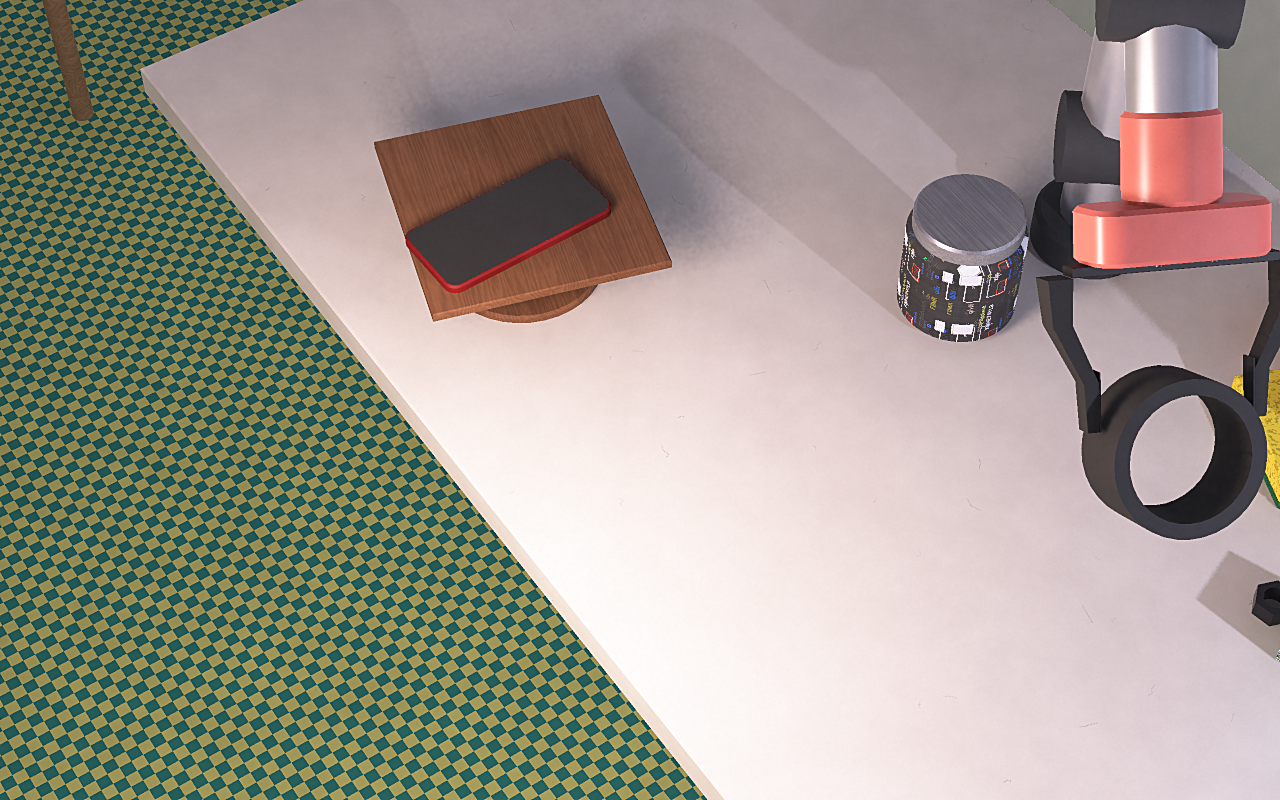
The picture puts the phone at [507, 225] at a depth of 161 centimeters.
From the look of it, the jar at [962, 258] is 157 centimeters from the camera.
Looking through the camera, the spot at pixel [452, 290] is about 158 centimeters away.
Of the spot at pixel [370, 80] and the spot at pixel [1263, 175], nearest the camera position is the spot at pixel [370, 80].
Of the spot at pixel [762, 706] and the spot at pixel [337, 210], the one in front from the camera's view is the spot at pixel [762, 706].
Relative to the camera, the spot at pixel [316, 539] sits at a depth of 254 centimeters.
Seen from the camera, the spot at pixel [80, 5] lies at a depth of 313 centimeters.
